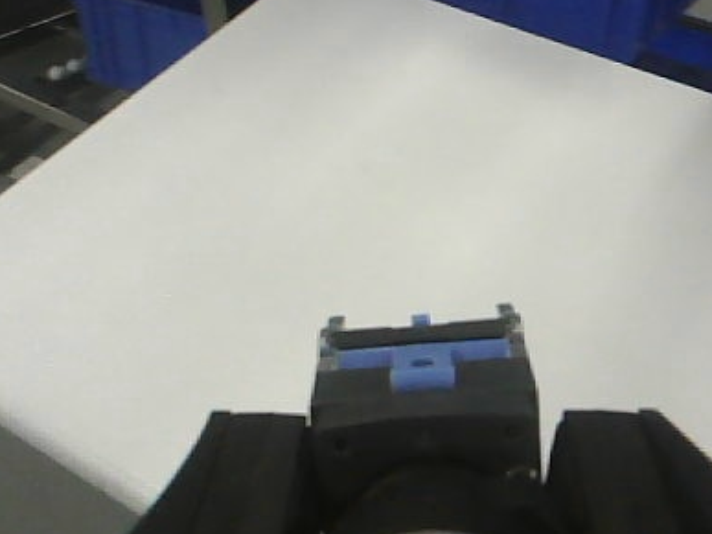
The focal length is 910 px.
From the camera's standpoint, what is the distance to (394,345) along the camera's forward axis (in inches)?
5.11

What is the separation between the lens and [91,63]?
1.582 metres

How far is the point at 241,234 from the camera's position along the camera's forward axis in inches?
24.18

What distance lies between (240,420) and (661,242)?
52.6 centimetres

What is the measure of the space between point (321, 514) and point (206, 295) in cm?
47.4

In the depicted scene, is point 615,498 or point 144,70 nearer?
point 615,498

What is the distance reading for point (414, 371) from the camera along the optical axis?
0.119 metres

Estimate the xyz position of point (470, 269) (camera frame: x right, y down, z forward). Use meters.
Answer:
(0.074, 0.002, 0.583)

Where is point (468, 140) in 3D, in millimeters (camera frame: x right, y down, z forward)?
(83, -94, 669)

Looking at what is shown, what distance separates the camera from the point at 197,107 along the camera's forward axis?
0.707 metres

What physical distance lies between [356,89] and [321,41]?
0.072 meters

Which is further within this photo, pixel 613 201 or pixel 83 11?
pixel 83 11

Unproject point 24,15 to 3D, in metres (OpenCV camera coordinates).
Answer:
(-0.619, -0.474, 1.760)

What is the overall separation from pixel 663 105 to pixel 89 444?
476 millimetres

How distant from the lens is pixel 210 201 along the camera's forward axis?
0.637 metres

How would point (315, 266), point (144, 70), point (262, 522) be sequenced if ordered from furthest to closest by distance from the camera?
1. point (144, 70)
2. point (315, 266)
3. point (262, 522)

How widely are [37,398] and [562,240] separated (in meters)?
0.334

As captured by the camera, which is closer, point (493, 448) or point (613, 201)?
point (493, 448)

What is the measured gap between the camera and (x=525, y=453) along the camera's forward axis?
0.365 ft

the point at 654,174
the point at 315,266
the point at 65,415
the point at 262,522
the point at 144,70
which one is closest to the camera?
the point at 262,522

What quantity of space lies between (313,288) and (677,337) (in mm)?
227

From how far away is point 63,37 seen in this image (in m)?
1.842

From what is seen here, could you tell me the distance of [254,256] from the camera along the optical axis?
600 mm
